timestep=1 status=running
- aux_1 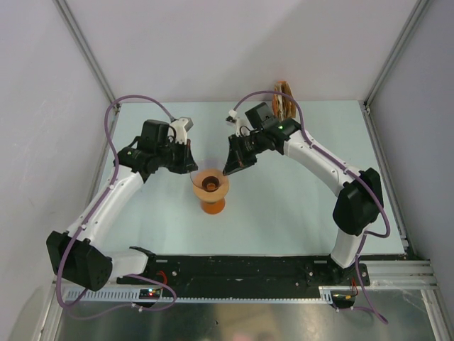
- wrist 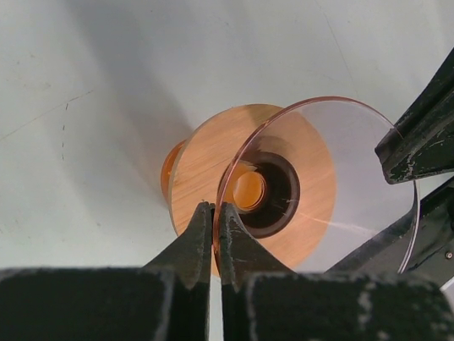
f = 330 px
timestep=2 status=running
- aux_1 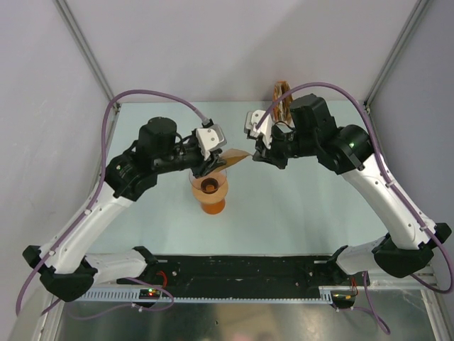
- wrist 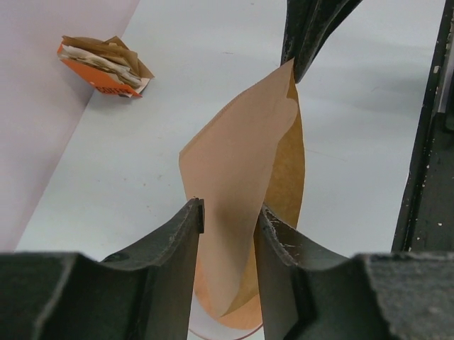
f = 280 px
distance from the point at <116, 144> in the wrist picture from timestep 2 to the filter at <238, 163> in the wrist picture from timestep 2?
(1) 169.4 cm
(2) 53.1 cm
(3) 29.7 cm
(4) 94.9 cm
2
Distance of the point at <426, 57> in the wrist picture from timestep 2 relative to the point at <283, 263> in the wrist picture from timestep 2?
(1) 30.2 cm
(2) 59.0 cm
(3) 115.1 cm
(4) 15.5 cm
2
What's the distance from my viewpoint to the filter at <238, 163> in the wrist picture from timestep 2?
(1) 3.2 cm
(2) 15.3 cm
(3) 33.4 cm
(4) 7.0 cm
2
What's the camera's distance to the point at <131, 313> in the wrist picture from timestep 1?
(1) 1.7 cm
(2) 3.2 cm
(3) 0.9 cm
2
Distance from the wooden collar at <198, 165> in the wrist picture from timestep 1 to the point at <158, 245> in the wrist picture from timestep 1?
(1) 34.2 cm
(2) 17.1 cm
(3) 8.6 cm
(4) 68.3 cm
2
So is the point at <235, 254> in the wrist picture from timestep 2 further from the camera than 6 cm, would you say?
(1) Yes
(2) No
1
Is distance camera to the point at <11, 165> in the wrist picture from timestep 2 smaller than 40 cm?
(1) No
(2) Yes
1
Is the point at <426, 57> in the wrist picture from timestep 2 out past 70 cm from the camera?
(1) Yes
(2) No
2
